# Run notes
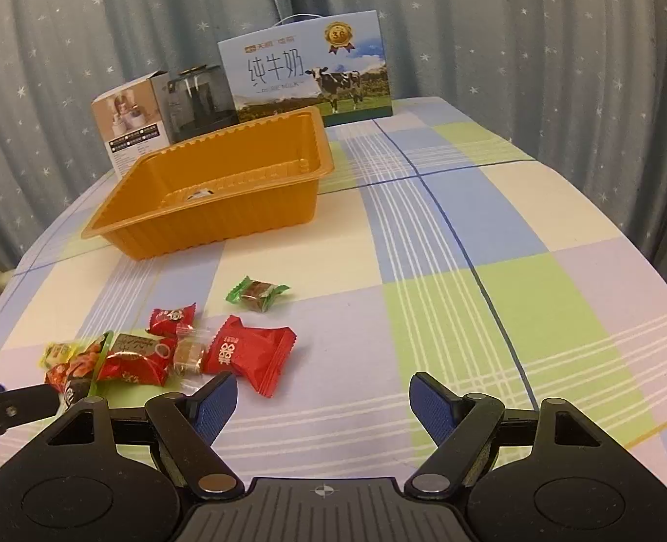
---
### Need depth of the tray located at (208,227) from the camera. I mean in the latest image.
0.345 meters

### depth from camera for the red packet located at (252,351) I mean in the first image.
0.213 meters

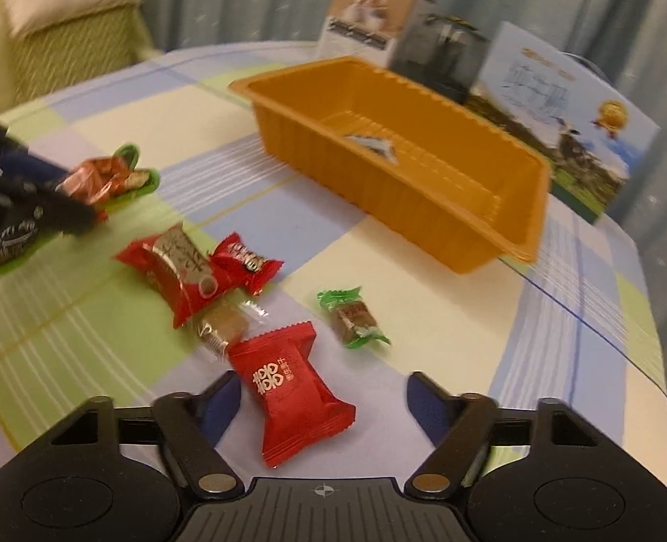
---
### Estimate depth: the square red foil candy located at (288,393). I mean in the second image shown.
0.148 meters

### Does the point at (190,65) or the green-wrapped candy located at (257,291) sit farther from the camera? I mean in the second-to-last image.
The point at (190,65)

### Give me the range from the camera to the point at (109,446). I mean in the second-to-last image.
0.058 meters

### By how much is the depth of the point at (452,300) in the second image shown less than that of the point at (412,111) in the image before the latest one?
0.369 meters

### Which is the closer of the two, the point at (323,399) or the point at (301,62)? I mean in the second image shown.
The point at (323,399)

